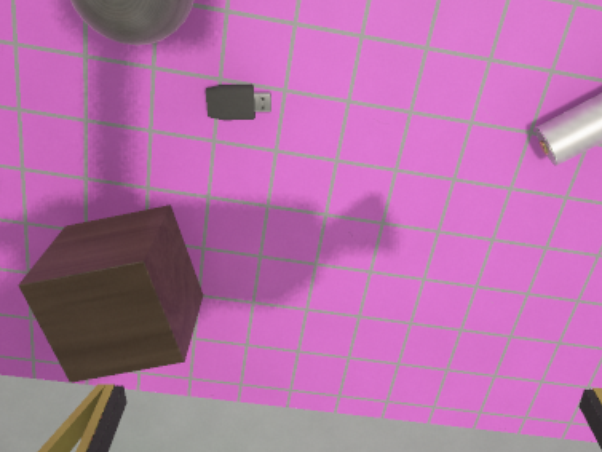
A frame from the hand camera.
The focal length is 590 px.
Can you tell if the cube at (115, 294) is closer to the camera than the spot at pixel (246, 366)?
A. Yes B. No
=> A. Yes
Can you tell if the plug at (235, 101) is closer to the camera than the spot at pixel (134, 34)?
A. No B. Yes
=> A. No
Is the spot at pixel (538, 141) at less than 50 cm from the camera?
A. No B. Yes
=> B. Yes
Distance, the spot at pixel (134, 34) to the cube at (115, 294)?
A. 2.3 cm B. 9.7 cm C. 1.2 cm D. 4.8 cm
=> B. 9.7 cm
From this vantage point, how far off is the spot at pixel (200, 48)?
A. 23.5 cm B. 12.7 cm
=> A. 23.5 cm
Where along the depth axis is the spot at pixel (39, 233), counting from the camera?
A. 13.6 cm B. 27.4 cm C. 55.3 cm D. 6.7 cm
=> B. 27.4 cm
